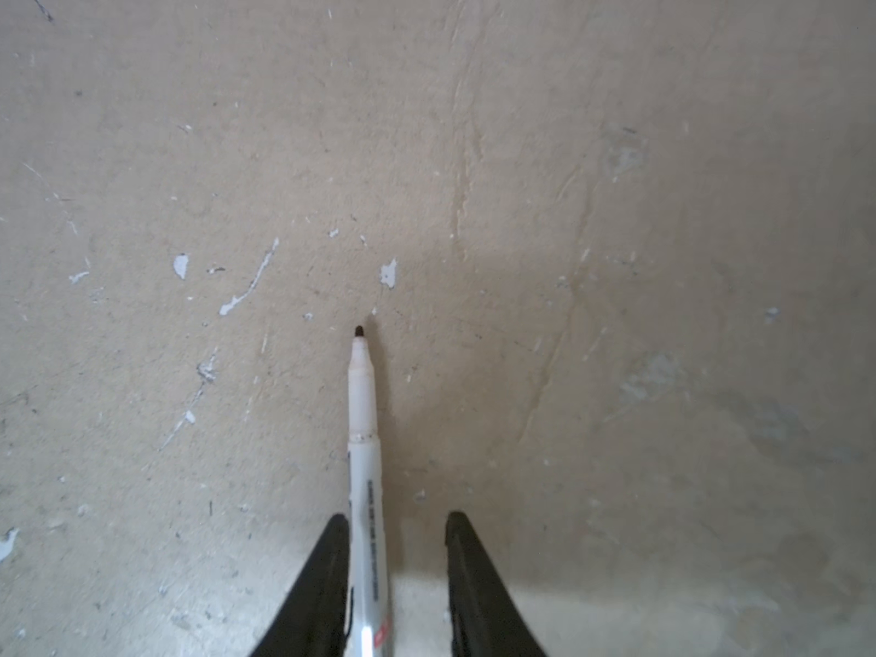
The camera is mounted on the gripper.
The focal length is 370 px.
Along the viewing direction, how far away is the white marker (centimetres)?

11 cm

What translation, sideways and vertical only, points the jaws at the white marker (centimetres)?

1 cm to the left, 3 cm down

